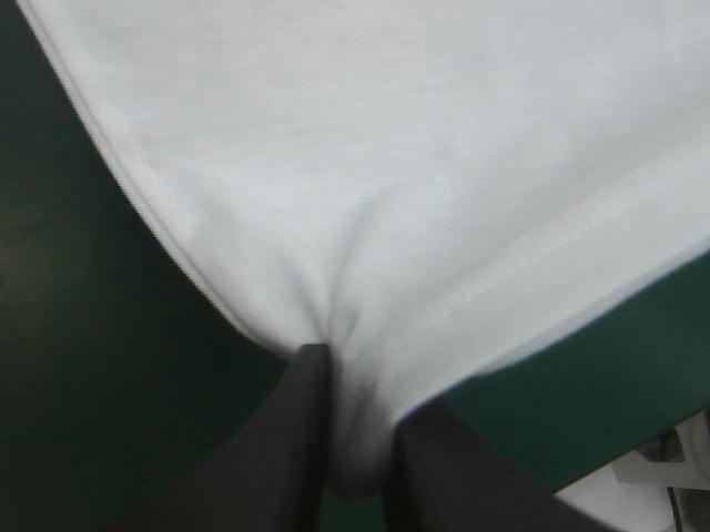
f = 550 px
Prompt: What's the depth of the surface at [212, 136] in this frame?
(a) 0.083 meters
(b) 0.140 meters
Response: b

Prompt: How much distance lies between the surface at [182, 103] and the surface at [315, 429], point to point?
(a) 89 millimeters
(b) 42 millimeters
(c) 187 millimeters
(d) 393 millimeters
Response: a

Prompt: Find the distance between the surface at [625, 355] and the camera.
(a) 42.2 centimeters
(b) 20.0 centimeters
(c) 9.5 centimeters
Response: b

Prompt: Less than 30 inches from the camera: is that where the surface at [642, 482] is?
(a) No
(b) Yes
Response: b

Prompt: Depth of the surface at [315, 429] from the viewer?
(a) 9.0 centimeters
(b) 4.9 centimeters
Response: a

